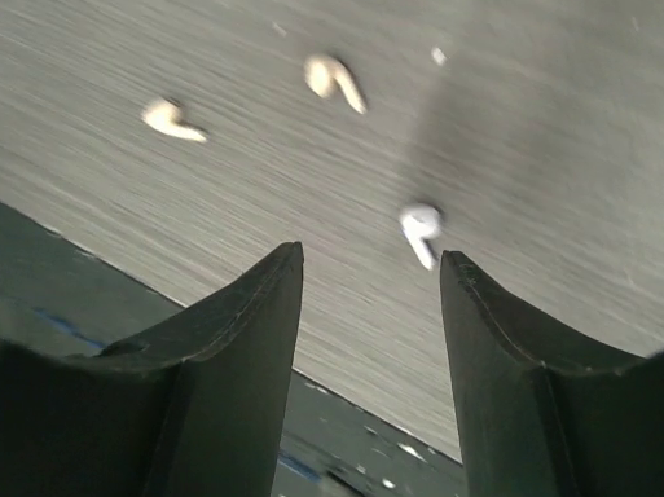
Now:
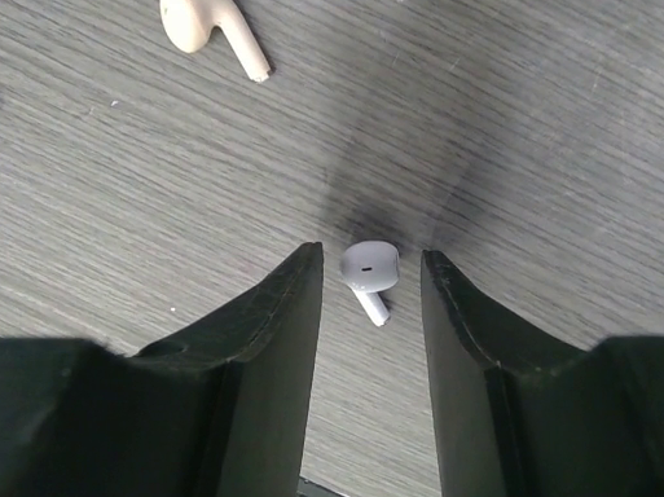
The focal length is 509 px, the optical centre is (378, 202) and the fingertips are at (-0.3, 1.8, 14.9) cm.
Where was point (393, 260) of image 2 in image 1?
[436, 218]
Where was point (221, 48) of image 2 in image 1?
[339, 96]
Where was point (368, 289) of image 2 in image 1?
[418, 238]
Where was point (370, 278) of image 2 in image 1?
[421, 227]
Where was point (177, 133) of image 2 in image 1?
[310, 147]
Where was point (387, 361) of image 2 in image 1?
[433, 300]
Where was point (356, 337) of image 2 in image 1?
[412, 281]
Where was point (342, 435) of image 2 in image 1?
[403, 370]
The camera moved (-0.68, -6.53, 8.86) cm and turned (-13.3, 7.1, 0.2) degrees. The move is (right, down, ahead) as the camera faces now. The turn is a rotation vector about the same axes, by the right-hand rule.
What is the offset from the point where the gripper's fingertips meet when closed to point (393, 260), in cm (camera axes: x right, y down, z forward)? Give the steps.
Match in image 1: (436, 218)
Lens distortion: small
Without the rotation = (436, 218) rotated by (13.3, -7.1, -0.2) degrees = (373, 98)
Disparity in y = 98 − 260 = -162 px
Pixels from centre = 98 − 202 = -104 px
Depth = (focal length × move down − pixels from centre × move ahead) / disparity = (509 × (-6.53) − (-104) × 8.86) / (-162) = (-3323.77 − (-921.44)) / (-162) = -2402.33 / (-162) = 14.8 cm
Right of the camera = (x − centre x) × depth / focal length = (393 − 378) × 14.8 / 509 = 0.4 cm
Down from the camera = (y − centre y) × depth / focal length = (260 − 202) × 14.8 / 509 = 1.7 cm
From the fingertips = (right, down, depth) − fingertips = (0.4, 1.7, 14.8) − (-0.3, 1.8, 14.9) = (0.7, -0.1, -0.1) cm
Between the fingers? yes
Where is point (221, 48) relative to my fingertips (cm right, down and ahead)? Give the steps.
Match in image 1: (339, 96)
Lens distortion: small
Without the rotation = (339, 96) rotated by (13.3, -7.1, -0.2) degrees = (268, -39)
Disparity in y = -39 − 48 = -87 px
Pixels from centre = -39 − 202 = -241 px
Depth = (focal length × move down − pixels from centre × move ahead) / disparity = (509 × (-6.53) − (-241) × 8.86) / (-87) = (-3323.77 − (-2135.26)) / (-87) = -1188.51 / (-87) = 13.7 cm
Right of the camera = (x − centre x) × depth / focal length = (221 − 378) × 13.7 / 509 = -4.2 cm
Down from the camera = (y − centre y) × depth / focal length = (48 − 202) × 13.7 / 509 = -4.1 cm
From the fingertips = (right, down, depth) − fingertips = (-4.2, -4.1, 13.7) − (-0.3, 1.8, 14.9) = (-3.9, -5.9, -1.2) cm
Between the fingers? no
